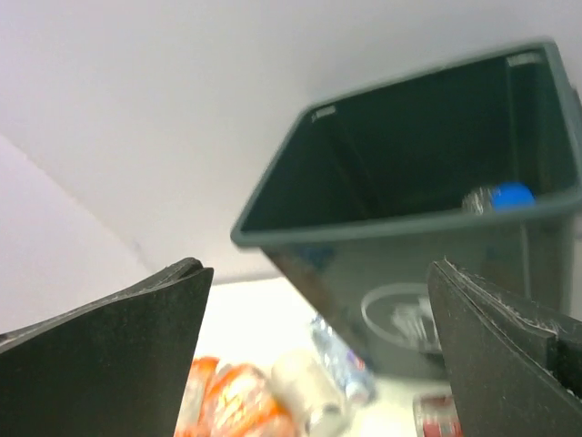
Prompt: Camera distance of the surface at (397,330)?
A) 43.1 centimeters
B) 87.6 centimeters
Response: A

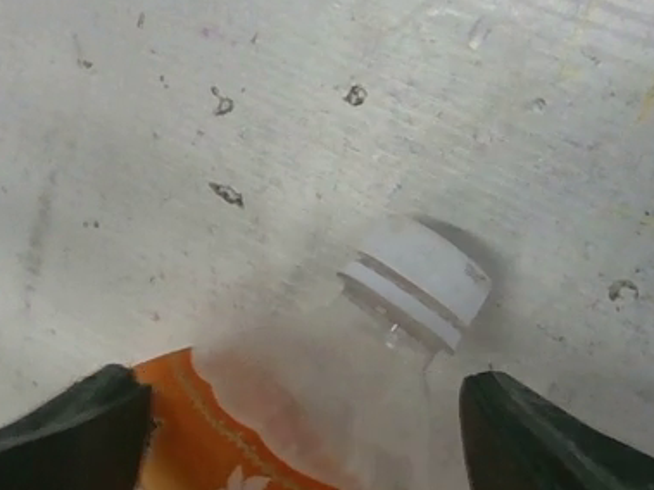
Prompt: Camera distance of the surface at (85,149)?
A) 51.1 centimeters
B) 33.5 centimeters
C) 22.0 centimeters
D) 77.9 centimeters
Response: C

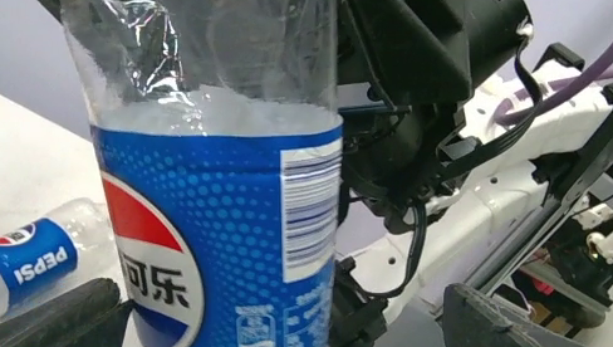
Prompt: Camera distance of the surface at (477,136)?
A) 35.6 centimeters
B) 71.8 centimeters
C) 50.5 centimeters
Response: A

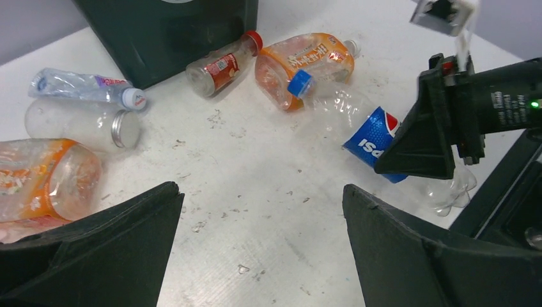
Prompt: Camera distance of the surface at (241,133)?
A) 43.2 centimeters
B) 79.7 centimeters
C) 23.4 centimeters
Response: A

